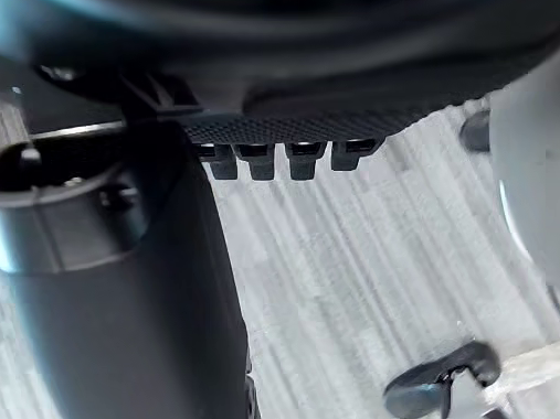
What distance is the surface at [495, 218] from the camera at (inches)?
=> 22.0 inches.
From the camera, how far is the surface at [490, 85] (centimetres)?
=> 5.7 centimetres.
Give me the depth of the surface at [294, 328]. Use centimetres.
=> 64.3 centimetres.
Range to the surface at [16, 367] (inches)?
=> 33.7 inches.
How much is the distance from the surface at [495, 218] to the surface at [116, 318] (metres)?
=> 0.635 metres.
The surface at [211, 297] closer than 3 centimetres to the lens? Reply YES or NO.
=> NO.
